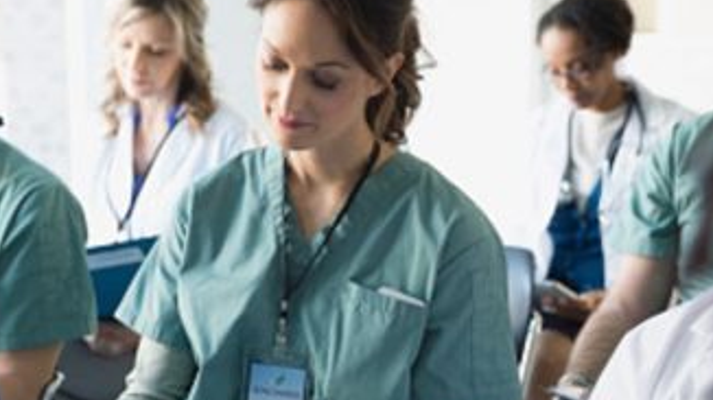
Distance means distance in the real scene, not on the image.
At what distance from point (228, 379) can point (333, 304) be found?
176 millimetres

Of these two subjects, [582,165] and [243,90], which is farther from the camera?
[243,90]

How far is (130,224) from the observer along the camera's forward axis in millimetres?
3696

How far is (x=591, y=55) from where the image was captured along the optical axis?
3.73m

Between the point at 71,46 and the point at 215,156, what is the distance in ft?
4.58

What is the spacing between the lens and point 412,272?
1.83 m

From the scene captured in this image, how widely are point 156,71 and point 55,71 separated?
48.4 inches

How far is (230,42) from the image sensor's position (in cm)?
477

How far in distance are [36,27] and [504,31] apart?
162 centimetres

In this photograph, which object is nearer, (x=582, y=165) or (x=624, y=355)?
(x=624, y=355)

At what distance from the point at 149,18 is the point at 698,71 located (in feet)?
5.84

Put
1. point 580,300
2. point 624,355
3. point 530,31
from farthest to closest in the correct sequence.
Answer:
point 530,31 > point 580,300 > point 624,355

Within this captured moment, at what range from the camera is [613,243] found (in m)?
2.97

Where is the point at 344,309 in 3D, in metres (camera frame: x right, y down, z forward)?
(-0.02, 0.15, 1.83)

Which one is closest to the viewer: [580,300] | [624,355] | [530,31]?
[624,355]

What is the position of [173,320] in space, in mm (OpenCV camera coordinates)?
(-259, 171, 1917)

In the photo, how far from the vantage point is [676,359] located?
1.30m

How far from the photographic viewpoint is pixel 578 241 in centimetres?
372

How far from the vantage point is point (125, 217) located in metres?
3.71

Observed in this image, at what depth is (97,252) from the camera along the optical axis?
2625 millimetres

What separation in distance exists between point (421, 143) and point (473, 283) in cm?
328

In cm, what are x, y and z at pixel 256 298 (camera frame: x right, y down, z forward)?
(-14, 13, 185)
